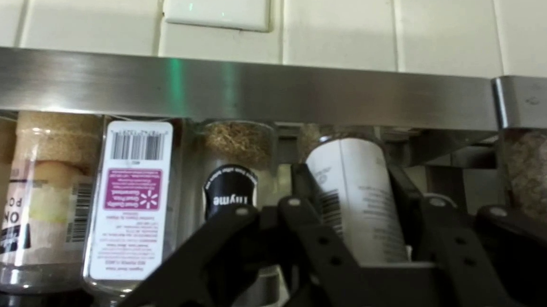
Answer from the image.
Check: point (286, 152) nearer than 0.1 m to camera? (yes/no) No
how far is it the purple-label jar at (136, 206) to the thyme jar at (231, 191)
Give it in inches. 1.7 in
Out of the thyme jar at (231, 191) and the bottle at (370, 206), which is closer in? The bottle
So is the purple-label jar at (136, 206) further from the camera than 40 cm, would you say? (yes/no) No
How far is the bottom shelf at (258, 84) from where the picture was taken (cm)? 13.8 cm
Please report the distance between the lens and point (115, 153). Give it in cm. 16.0 cm
